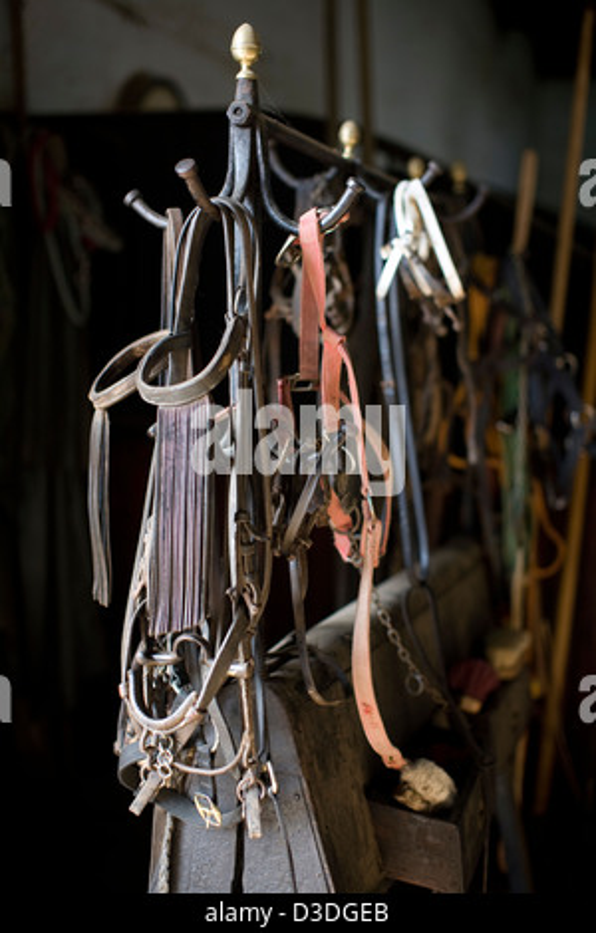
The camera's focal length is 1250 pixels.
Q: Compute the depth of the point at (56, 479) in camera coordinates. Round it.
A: Looks like 2.6 meters.
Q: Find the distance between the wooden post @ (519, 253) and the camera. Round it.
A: The depth is 2.5 meters.
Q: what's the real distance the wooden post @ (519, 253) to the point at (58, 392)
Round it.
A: Roughly 1.0 meters.
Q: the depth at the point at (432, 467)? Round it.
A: That's 2.2 meters.
